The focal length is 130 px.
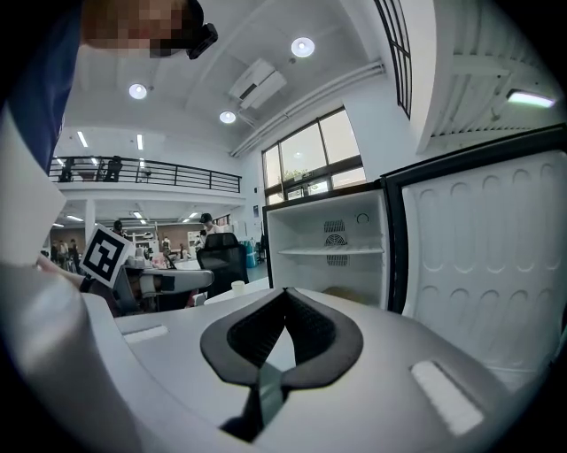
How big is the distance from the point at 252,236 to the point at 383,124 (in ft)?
16.08

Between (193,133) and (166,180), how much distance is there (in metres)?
1.83

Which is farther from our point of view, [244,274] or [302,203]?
[244,274]

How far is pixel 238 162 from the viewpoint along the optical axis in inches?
199.01

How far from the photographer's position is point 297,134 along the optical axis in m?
3.79

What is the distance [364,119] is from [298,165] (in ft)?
7.08

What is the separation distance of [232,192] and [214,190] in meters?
0.66

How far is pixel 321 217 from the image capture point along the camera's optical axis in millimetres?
577

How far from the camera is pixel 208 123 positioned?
12.046 feet

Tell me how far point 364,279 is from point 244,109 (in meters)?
4.93

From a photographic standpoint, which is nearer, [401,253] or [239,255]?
[401,253]

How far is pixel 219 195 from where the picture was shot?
447.1 centimetres

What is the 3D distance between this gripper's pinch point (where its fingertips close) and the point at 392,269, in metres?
0.27

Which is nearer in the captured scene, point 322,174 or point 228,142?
point 322,174

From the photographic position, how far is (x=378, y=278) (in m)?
0.45

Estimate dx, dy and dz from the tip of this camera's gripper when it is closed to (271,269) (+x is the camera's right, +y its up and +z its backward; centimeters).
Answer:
(-4.5, -11.0, -37.4)

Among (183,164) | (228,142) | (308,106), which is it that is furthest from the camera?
(228,142)

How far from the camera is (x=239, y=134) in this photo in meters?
4.43

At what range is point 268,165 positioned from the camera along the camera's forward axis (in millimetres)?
4639

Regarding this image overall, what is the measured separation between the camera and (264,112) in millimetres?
3559

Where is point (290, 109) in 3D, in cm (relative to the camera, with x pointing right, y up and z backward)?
(12.1, 324.0, -306.6)

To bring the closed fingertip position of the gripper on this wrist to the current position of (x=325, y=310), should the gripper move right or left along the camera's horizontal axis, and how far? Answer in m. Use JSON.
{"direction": "right", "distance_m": 0.030}

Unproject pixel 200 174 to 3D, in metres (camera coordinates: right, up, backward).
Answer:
(-2.879, 1.717, -3.961)

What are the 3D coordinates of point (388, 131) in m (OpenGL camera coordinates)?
(2.078, 1.907, -1.998)

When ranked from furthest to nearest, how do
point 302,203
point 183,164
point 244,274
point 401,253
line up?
point 183,164 → point 244,274 → point 302,203 → point 401,253

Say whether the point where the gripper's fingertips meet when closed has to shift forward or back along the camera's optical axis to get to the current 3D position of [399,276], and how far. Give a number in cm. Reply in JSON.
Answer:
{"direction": "forward", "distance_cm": 10.7}

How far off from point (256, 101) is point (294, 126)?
1.39 m
